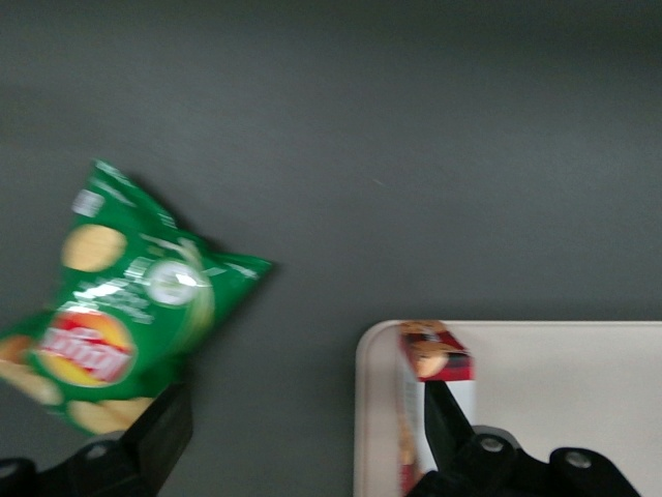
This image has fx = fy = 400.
From this vantage point, how far off is the spot at pixel (372, 65)? Report lengths in millimeters. Tell me briefly.
Answer:
It's about 354 millimeters away.
Are the camera and the spot at pixel (66, 111) separated by more than 500 millimeters? Return a boolean.
Answer:
False
What distance separates the spot at pixel (372, 65) from the spot at pixel (381, 356)? Report lengths in millimeters. Tell me briefly.
Answer:
About 262 millimeters.
How far is the spot at pixel (265, 142) from me, looking through this camera? Report lengths in millimeters. Tell me briefly.
Answer:
Somewhere near 355 millimeters.
